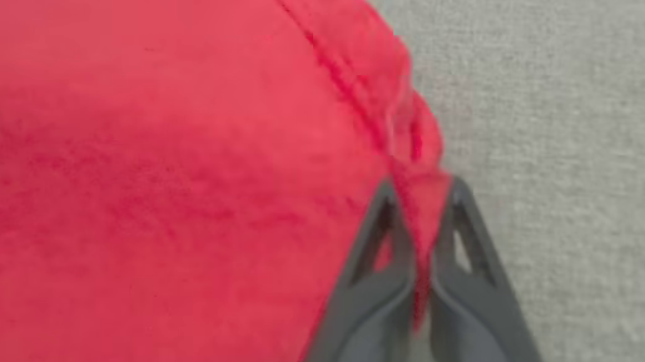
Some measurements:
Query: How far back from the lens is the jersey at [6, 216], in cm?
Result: Maybe 14.2 cm.
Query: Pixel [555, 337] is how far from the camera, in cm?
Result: It's 11.5 cm away.
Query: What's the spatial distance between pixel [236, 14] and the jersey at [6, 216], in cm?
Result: Somewhere around 7.3 cm.
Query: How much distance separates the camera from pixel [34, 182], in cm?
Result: About 14.4 cm.
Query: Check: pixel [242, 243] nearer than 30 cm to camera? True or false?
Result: True.
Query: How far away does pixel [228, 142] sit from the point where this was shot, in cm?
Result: Roughly 14.0 cm from the viewpoint.
